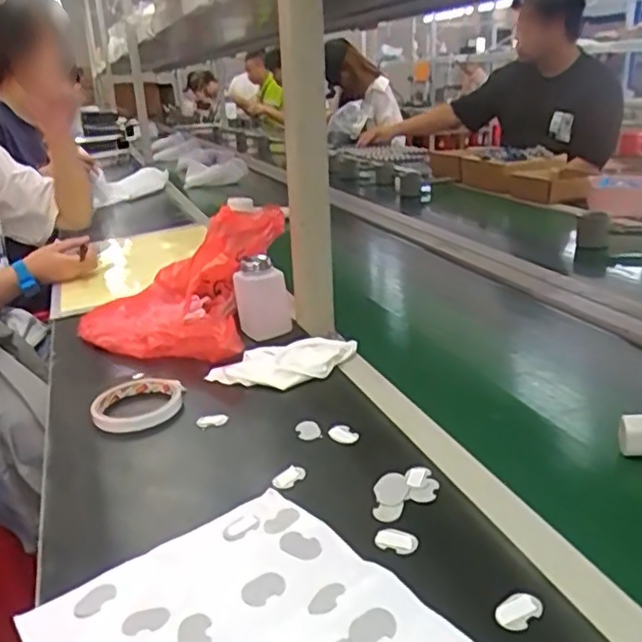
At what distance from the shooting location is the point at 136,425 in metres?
0.650

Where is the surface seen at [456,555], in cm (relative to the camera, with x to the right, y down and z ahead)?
(9.0, 15.6, 44.1)

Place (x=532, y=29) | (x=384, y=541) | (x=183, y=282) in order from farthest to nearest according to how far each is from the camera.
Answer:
(x=532, y=29), (x=183, y=282), (x=384, y=541)

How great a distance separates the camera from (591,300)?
87.5cm

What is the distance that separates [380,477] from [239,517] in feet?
0.375

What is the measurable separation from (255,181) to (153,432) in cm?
164.1

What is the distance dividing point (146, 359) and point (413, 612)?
50.5 cm

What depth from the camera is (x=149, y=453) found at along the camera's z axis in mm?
617

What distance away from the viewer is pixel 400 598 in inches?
15.93

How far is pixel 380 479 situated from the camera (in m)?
0.521

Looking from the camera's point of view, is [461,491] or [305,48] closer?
[461,491]

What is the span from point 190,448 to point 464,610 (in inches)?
12.20

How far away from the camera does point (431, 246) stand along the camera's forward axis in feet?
3.974

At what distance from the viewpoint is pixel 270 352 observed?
0.778 metres

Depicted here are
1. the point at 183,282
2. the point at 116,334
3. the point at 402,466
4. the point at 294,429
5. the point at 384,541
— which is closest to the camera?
the point at 384,541

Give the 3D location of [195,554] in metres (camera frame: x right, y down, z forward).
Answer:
(-0.089, 0.165, 0.468)

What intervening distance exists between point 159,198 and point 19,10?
563 millimetres

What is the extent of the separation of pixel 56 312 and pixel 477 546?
0.775 m

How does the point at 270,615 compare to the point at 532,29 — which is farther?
the point at 532,29

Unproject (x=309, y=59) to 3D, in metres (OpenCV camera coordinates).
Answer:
(-0.012, -0.269, 0.681)

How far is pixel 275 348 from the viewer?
779mm

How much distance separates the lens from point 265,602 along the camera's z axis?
1.350 ft

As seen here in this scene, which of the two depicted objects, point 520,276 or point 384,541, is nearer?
point 384,541
